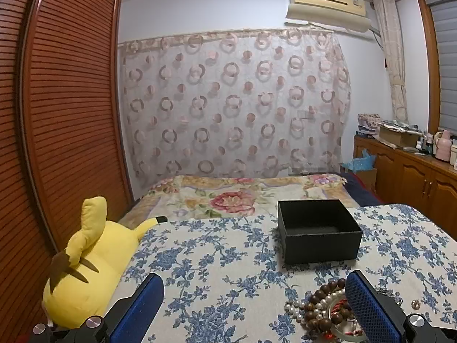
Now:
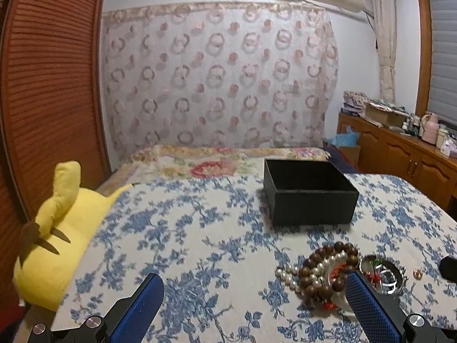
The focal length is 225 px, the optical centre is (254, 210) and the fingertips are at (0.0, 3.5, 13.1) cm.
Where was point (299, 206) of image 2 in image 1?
[307, 247]
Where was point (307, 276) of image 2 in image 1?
[311, 311]
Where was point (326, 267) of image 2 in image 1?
[329, 302]
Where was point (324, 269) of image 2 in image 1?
[327, 304]
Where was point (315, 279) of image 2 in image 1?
[318, 312]
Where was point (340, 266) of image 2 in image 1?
[341, 301]
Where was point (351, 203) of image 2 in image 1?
[355, 241]
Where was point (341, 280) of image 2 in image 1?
[340, 315]
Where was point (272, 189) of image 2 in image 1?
[284, 232]
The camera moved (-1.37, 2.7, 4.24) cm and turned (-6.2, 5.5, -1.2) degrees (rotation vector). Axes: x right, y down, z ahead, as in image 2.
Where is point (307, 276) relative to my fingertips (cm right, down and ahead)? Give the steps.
In image 1: (311, 311)
Lens distortion: too large to triangulate
Depth ≈ 22.9 cm
Right of the camera ≈ 5.7 cm
Down from the camera ≈ 7.1 cm
Offset = (right, down, depth) - fingertips = (5.7, 7.1, 22.9) - (0.0, 3.5, 13.1) = (5.7, 3.6, 9.8) cm
If I closed now, would that point be between the fingertips? no
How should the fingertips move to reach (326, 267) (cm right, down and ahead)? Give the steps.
In image 1: (329, 302)
Lens distortion: too large to triangulate
Depth ≈ 23.5 cm
Right of the camera ≈ 8.0 cm
Down from the camera ≈ 6.3 cm
Offset = (right, down, depth) - fingertips = (8.0, 6.3, 23.5) - (0.0, 3.5, 13.1) = (8.0, 2.8, 10.4) cm
If I closed now, would that point be between the fingertips? no
